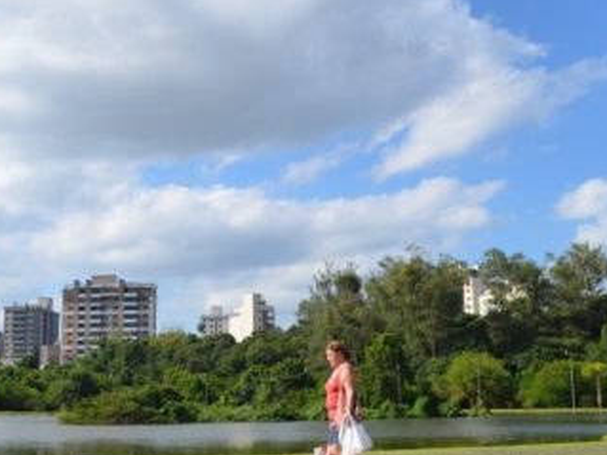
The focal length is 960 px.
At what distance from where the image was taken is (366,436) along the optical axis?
459 inches

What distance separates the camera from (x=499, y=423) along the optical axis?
64.9m

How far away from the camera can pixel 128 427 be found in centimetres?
7368

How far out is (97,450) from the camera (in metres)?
38.4

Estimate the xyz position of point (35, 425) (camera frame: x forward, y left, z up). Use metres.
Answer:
(72.41, 20.37, -15.02)

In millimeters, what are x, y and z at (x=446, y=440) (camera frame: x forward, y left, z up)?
(41350, -5970, -8957)

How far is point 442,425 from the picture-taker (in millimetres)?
63279

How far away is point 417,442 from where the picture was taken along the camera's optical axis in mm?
39492

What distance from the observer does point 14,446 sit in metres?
42.3

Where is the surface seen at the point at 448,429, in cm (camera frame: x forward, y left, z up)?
(5540, -811, -1136)

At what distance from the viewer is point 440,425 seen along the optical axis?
6333cm

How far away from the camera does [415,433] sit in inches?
1964
